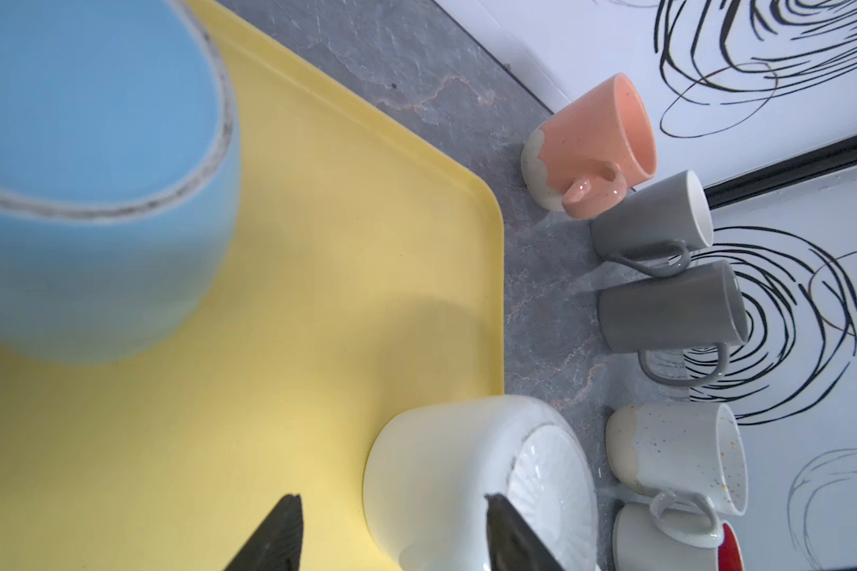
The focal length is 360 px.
If you cut the picture in two and binned the half with the tall grey mug at 685,311, which half, left or right, did you bin?
right
If the gripper closed right now aiming at the handle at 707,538, on which side of the gripper, from the camera's view, would the handle be left behind, left or right?
right
